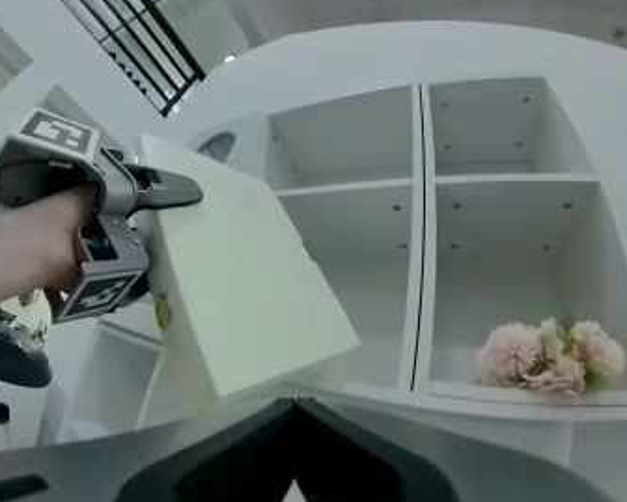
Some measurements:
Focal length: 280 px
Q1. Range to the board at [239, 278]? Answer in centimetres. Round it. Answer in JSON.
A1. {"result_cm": 27}

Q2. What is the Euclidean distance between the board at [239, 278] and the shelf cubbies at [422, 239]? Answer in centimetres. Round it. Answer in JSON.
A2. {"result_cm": 25}

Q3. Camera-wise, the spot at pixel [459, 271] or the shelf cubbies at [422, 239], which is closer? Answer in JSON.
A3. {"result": "shelf cubbies at [422, 239]"}

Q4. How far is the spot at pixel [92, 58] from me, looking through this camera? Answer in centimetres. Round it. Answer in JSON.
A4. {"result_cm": 131}

